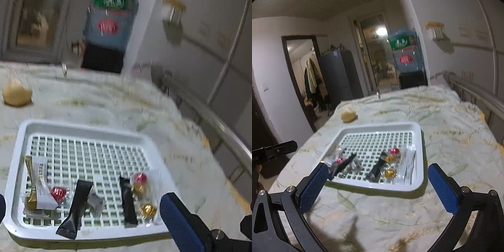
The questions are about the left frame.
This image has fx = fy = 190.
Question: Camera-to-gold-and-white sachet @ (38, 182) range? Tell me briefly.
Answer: The depth of the gold-and-white sachet @ (38, 182) is 0.252 m.

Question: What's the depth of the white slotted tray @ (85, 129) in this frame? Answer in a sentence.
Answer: From where the picture was taken, the white slotted tray @ (85, 129) is about 0.404 m away.

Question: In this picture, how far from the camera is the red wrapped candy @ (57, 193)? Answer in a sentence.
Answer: The camera sees the red wrapped candy @ (57, 193) at a depth of 0.254 m.

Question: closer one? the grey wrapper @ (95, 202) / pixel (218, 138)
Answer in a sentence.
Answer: The grey wrapper @ (95, 202) and pixel (218, 138) differ in depth, and the closer of them is the grey wrapper @ (95, 202).

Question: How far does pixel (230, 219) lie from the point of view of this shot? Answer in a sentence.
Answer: Seen from the camera, pixel (230, 219) lies at a depth of 0.387 m.

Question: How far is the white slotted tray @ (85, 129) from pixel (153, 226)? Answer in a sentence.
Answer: Between the white slotted tray @ (85, 129) and pixel (153, 226), the distance is 0.249 m.

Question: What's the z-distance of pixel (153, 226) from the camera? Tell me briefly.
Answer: The photo places pixel (153, 226) at a depth of 0.266 m.

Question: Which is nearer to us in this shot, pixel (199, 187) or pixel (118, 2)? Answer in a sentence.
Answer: Looking at pixel (199, 187) and pixel (118, 2), what sits nearer the lens is pixel (199, 187).

